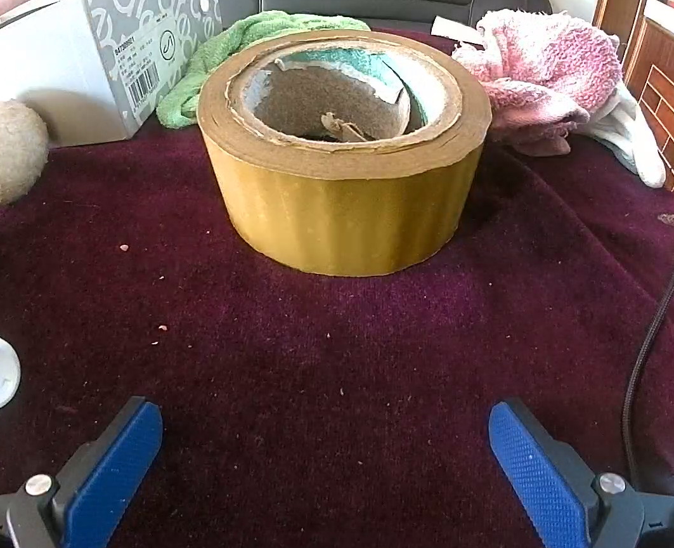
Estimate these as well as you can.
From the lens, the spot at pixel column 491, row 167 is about 17.6 centimeters away.
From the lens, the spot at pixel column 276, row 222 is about 12.8 centimeters away.
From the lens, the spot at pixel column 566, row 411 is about 11.1 centimeters away.
